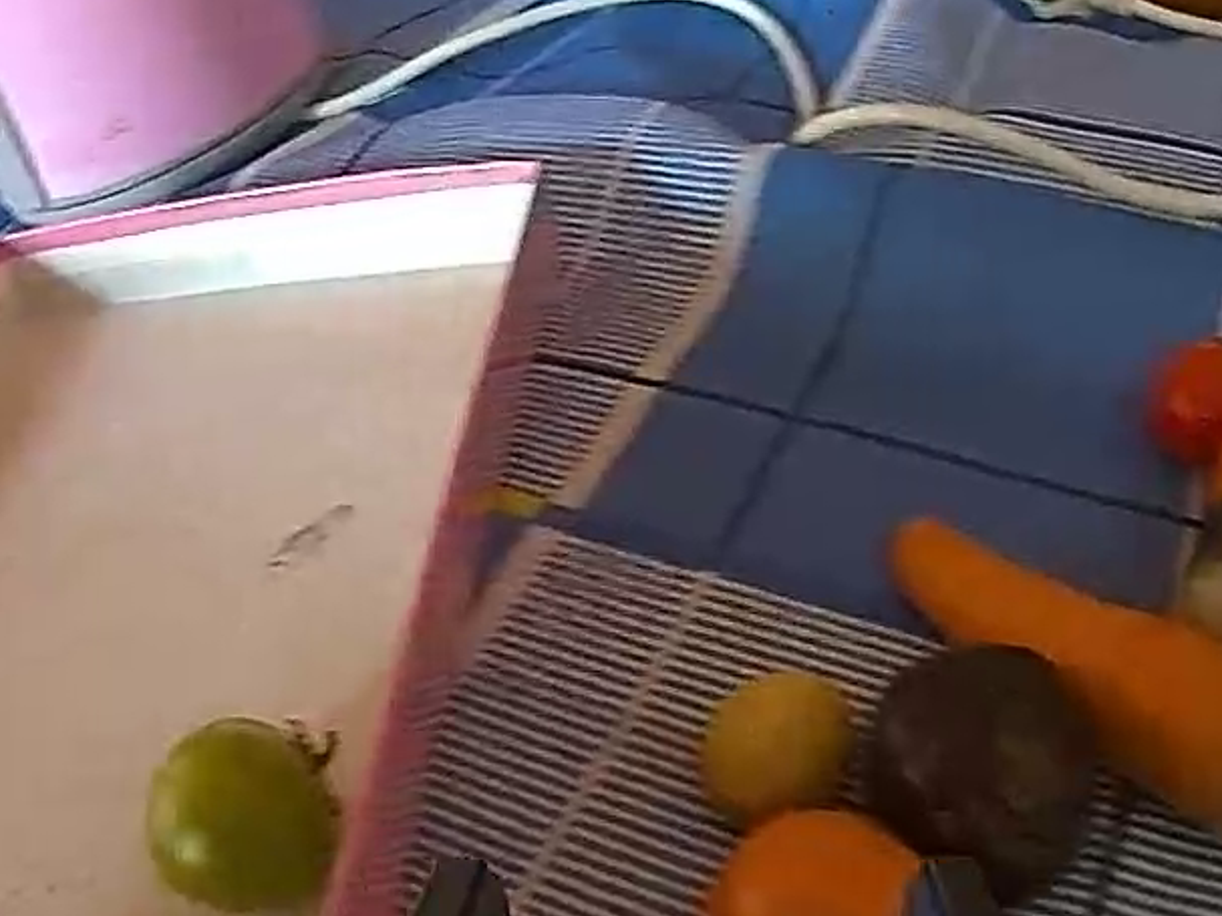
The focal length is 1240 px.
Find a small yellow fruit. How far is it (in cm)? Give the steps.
Location: (776, 741)
Endpoints: (700, 766), (855, 724)
Apparent size = sqrt((855 - 700)**2 + (766 - 724)**2) = 161 px
Physical size ~ 2.7 cm
Depth = focal length * physical size / apparent size = 1240 * 2.7 / 161 = 20.8 cm
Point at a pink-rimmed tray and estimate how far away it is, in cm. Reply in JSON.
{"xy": [427, 562], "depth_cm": 21.9}
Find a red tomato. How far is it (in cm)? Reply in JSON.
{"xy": [1204, 393], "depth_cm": 25.4}
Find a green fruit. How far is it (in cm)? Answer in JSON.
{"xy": [242, 814], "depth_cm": 18.6}
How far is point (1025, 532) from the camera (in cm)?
25.5
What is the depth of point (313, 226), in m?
0.33
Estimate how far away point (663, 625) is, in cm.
24.5
